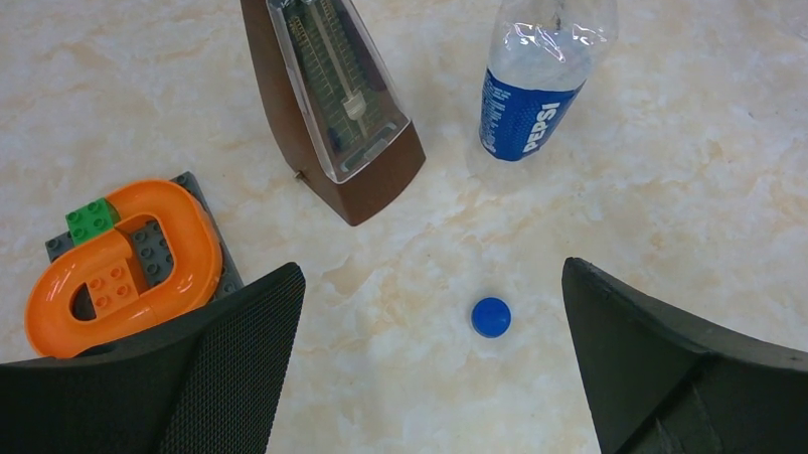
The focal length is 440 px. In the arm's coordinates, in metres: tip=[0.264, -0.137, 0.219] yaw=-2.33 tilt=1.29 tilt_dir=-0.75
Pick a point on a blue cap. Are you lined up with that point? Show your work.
Blue cap: at (490, 313)
Where the gripper would land, going straight down: (435, 345)
Offset right in the image ~ 0.042 m
Offset up in the image ~ 0.022 m
Image right, in the arm's axes = (cos(yaw), sin(yaw)) = (cos(-2.33), sin(-2.33)) = (-0.688, -0.725)
Image up, in the arm's axes = (-sin(yaw), cos(yaw)) = (0.725, -0.688)
Move = offset right * image right + offset up * image up = 0.042 * (-0.688, -0.725) + 0.022 * (0.725, -0.688) = (-0.013, -0.046) m
Target = tip + move = (0.264, -0.137) + (-0.013, -0.046) = (0.251, -0.183) m
Distance to move = sqrt((-0.013)**2 + (-0.046)**2) = 0.048 m
Lined up (within 0.02 m)? 0.048 >= 0.02, so no
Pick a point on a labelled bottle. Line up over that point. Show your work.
Labelled bottle: at (555, 31)
Where the gripper would land, going straight down: (435, 345)
Offset right in the image ~ 0.061 m
Offset up in the image ~ 0.131 m
Image right, in the arm's axes = (cos(yaw), sin(yaw)) = (cos(-2.33), sin(-2.33)) = (-0.688, -0.725)
Image up, in the arm's axes = (-sin(yaw), cos(yaw)) = (0.725, -0.688)
Move = offset right * image right + offset up * image up = 0.061 * (-0.688, -0.725) + 0.131 * (0.725, -0.688) = (0.053, -0.134) m
Target = tip + move = (0.264, -0.137) + (0.053, -0.134) = (0.317, -0.271) m
Distance to move = sqrt(0.053**2 + (-0.134)**2) = 0.144 m
Lined up to begin with (within 0.02 m)? 0.144 >= 0.02, so no
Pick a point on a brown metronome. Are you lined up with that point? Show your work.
Brown metronome: at (342, 127)
Where the gripper would land, going straight down: (435, 345)
Offset right in the image ~ -0.062 m
Offset up in the image ~ 0.125 m
Image right, in the arm's axes = (cos(yaw), sin(yaw)) = (cos(-2.33), sin(-2.33)) = (-0.688, -0.725)
Image up, in the arm's axes = (-sin(yaw), cos(yaw)) = (0.725, -0.688)
Move = offset right * image right + offset up * image up = -0.062 * (-0.688, -0.725) + 0.125 * (0.725, -0.688) = (0.133, -0.041) m
Target = tip + move = (0.264, -0.137) + (0.133, -0.041) = (0.397, -0.178) m
Distance to move = sqrt(0.133**2 + (-0.041)**2) = 0.139 m
Lined up (within 0.02 m)? 0.139 >= 0.02, so no
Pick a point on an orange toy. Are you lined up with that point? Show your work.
Orange toy: at (99, 265)
Where the gripper would land, going straight down: (435, 345)
Offset right in the image ~ -0.262 m
Offset up in the image ~ 0.054 m
Image right, in the arm's axes = (cos(yaw), sin(yaw)) = (cos(-2.33), sin(-2.33)) = (-0.688, -0.725)
Image up, in the arm's axes = (-sin(yaw), cos(yaw)) = (0.725, -0.688)
Move = offset right * image right + offset up * image up = -0.262 * (-0.688, -0.725) + 0.054 * (0.725, -0.688) = (0.219, 0.153) m
Target = tip + move = (0.264, -0.137) + (0.219, 0.153) = (0.483, 0.016) m
Distance to move = sqrt(0.219**2 + 0.153**2) = 0.267 m
Lined up (within 0.02 m)? 0.267 >= 0.02, so no
